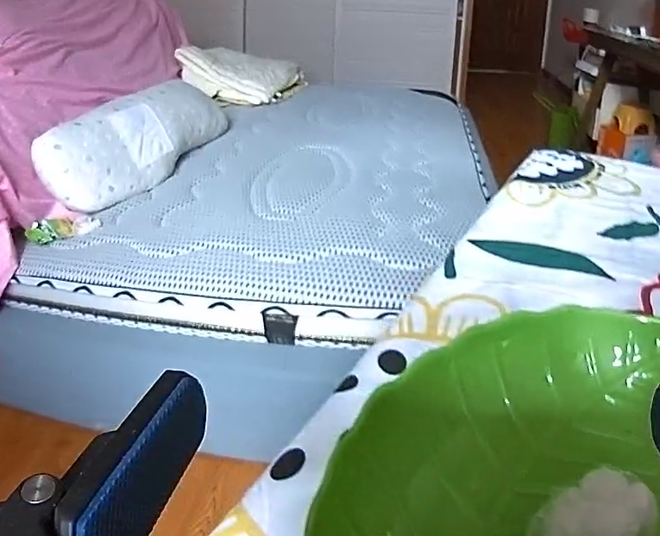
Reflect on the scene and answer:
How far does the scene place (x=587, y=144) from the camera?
8.424 feet

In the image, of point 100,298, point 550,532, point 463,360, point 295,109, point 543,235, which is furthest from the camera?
point 295,109

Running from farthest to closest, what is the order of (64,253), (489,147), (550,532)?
(489,147) > (64,253) > (550,532)

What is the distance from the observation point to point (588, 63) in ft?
8.30

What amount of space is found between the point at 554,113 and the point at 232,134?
1864mm

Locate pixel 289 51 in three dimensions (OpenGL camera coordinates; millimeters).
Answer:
(-309, 1437, -3358)

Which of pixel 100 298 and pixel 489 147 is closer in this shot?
pixel 100 298

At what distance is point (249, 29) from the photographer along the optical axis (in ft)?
10.94

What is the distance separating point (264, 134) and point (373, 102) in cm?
60.5

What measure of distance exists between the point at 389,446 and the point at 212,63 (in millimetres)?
2120

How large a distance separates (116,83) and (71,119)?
324mm

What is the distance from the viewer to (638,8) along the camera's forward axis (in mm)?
2529

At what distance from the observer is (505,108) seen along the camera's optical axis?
137.94 inches

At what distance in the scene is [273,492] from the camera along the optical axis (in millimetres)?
218

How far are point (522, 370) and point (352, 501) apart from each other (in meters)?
0.11

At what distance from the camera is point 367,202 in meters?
1.24

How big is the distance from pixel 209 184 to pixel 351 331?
0.63 m

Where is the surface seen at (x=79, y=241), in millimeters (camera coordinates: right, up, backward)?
(-553, 46, -1076)

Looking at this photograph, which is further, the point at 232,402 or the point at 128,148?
the point at 128,148

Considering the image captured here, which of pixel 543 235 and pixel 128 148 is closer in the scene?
pixel 543 235

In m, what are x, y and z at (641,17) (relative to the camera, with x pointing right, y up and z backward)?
(1.806, 1.484, -2.494)

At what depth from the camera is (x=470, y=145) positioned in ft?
5.42

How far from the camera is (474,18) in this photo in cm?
467.1
